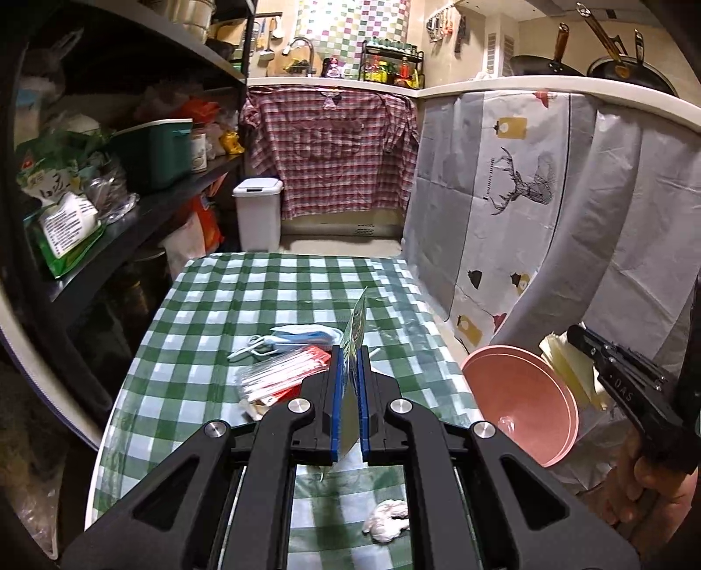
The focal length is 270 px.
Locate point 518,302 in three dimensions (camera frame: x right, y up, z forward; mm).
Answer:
(383, -38, 532)

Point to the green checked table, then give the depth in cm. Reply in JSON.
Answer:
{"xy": [245, 298], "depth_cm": 43.6}

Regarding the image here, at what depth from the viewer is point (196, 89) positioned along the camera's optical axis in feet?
2.530

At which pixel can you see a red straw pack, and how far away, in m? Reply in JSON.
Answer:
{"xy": [284, 377], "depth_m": 0.280}

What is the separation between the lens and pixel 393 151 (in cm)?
118.2

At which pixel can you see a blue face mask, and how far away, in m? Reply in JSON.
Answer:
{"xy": [302, 338], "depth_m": 0.340}

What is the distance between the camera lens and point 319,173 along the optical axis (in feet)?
3.870

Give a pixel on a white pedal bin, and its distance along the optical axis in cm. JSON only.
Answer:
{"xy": [258, 215], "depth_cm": 103.0}

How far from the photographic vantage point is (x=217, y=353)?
0.330 m

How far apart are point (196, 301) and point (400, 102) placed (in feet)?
3.913

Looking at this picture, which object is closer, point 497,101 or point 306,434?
point 306,434

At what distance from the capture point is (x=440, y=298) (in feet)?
3.208

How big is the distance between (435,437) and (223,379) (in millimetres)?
307

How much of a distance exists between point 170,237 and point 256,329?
402 mm

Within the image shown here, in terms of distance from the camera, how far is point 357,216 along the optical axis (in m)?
1.398

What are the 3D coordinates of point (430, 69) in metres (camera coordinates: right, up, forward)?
(0.497, 1.355, 1.234)

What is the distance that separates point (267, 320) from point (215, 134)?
976 mm

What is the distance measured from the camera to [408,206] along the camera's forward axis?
1.282 metres

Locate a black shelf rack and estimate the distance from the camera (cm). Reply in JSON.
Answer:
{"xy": [131, 219], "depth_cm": 32.2}

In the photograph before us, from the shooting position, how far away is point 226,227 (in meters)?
1.112

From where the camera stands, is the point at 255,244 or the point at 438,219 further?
the point at 255,244

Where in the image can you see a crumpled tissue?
[387, 522]

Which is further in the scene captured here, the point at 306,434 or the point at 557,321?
the point at 557,321
